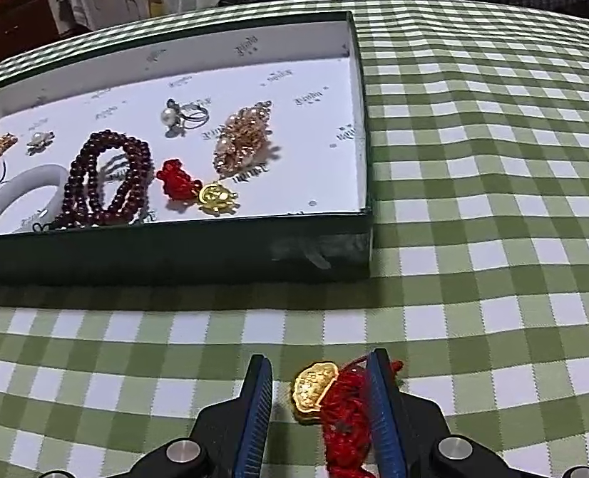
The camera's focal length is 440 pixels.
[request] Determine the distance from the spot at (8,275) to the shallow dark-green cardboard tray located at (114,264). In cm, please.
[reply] 6.7cm
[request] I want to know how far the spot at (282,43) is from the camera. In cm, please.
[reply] 29.6cm
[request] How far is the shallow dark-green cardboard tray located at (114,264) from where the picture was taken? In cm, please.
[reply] 16.5cm
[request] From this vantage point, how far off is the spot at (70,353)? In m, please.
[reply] 0.156m
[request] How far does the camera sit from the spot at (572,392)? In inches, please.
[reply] 4.6in
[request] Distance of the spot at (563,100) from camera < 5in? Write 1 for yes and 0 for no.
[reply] 0
